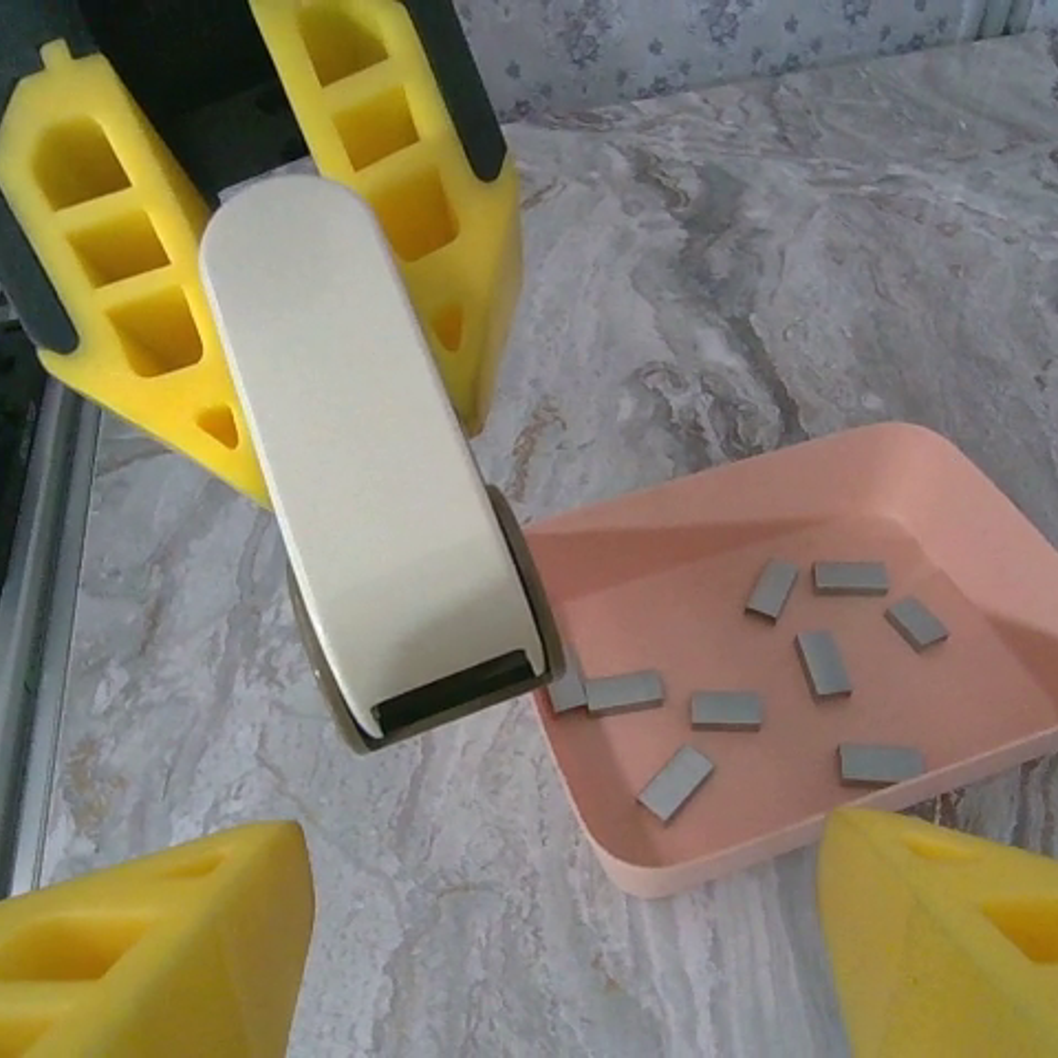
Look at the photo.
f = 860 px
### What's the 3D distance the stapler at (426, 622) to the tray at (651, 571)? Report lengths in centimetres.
25.5 cm

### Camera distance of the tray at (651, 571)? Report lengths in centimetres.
34.1 cm

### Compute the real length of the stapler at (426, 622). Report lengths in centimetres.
6.8 cm

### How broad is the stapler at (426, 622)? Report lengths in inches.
0.8 in

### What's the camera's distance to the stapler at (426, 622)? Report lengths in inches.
3.6 in

